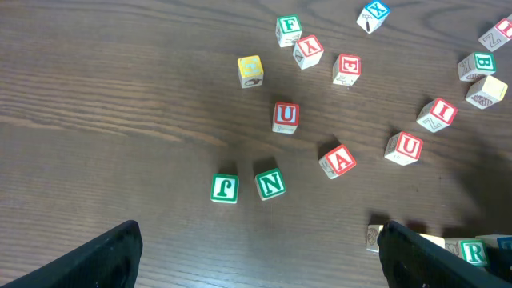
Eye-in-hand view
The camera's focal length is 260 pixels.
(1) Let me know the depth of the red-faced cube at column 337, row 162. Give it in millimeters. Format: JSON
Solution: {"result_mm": 316}
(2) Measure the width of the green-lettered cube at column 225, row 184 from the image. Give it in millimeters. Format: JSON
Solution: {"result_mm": 30}
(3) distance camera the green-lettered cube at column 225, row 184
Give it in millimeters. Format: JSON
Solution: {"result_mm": 302}
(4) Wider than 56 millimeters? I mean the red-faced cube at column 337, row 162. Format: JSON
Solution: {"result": false}
